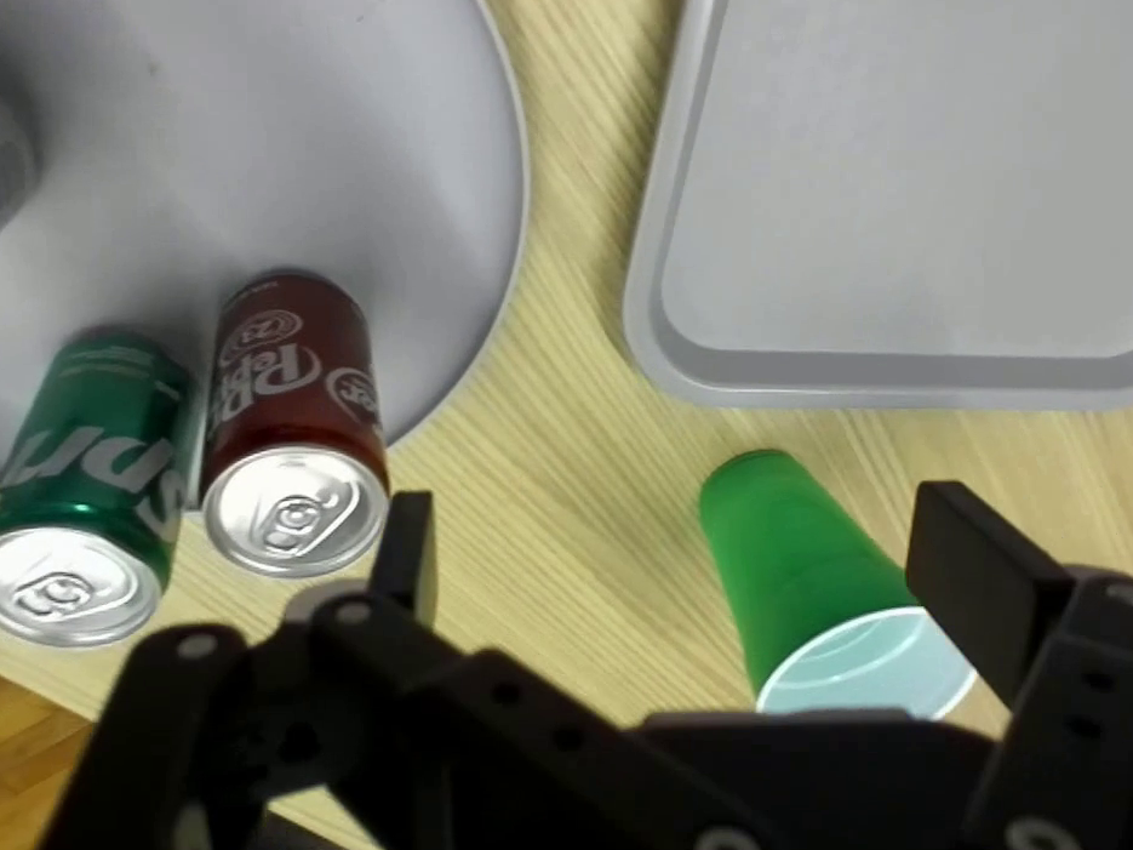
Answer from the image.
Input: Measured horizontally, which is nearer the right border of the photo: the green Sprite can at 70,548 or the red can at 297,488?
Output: the red can
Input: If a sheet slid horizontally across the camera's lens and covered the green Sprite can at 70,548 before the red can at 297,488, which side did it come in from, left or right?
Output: left
